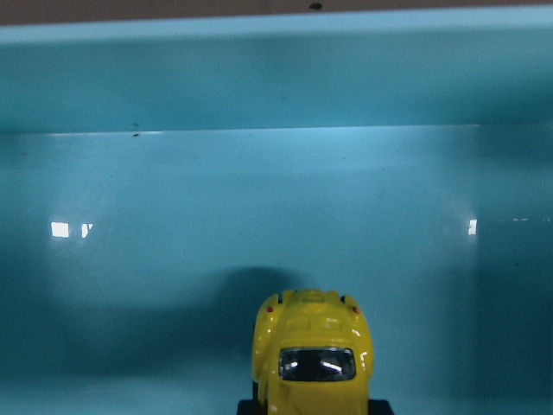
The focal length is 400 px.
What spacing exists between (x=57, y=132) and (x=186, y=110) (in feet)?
0.264

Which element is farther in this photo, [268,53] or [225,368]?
[225,368]

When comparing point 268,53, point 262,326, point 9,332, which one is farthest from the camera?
point 9,332

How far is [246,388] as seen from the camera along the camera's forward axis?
200 millimetres

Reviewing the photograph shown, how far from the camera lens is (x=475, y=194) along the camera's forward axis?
7.48 inches

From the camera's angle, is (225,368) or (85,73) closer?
(85,73)

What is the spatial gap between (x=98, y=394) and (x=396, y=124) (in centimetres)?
20.1

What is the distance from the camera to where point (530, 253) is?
189 mm

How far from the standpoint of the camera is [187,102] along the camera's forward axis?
152 millimetres

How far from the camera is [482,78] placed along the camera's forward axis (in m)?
0.128

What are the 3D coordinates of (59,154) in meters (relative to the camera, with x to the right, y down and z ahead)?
(-0.109, -0.026, 0.200)

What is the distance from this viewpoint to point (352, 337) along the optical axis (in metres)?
0.128

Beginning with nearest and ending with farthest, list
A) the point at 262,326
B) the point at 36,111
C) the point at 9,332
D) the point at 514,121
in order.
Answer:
the point at 262,326, the point at 36,111, the point at 514,121, the point at 9,332

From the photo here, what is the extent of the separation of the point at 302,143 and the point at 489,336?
12.9 cm

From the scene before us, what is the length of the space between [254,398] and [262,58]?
10.5 centimetres

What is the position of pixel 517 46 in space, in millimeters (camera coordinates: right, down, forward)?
(63, -42, 104)

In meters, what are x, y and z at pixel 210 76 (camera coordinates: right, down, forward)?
(-0.021, -0.040, 0.125)

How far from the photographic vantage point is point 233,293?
0.652ft

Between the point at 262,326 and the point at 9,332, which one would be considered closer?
the point at 262,326

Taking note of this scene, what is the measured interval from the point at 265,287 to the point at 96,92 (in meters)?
0.114

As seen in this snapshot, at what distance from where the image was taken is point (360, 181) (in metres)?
0.193

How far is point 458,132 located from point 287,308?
120 mm

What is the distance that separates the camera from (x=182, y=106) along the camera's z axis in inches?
6.18
